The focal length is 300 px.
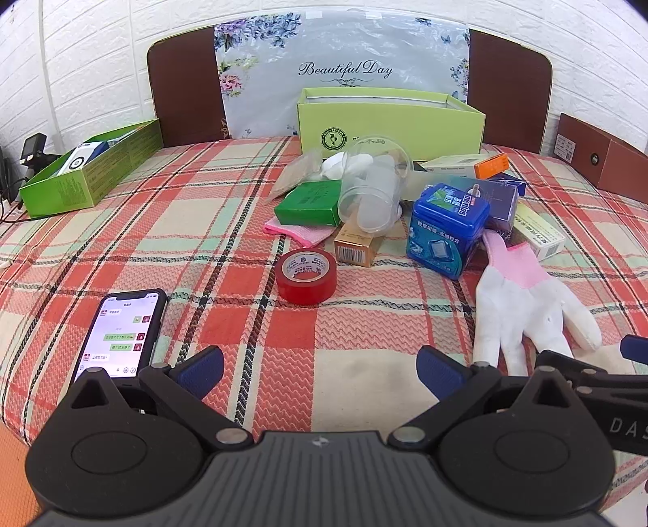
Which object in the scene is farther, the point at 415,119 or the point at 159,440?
the point at 415,119

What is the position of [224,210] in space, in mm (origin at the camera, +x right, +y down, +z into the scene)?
(-111, -73, 331)

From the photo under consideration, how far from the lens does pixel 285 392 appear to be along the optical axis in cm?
16.9

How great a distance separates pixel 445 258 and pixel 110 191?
511 millimetres

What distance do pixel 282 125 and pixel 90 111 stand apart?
520 mm

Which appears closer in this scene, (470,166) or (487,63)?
(470,166)

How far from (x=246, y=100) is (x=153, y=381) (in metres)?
0.574

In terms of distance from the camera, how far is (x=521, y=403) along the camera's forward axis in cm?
6.2

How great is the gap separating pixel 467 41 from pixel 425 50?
0.306 feet

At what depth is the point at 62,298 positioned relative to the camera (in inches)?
9.04

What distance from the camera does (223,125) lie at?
1.783 ft

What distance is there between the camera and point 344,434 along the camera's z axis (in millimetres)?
60

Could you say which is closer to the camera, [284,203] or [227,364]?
[227,364]

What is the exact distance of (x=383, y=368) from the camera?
17.6 centimetres

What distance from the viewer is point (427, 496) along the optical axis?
40 mm

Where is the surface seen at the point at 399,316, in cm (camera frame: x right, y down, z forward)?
(5.6, 3.0, 20.7)

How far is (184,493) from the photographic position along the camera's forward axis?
0.040 m
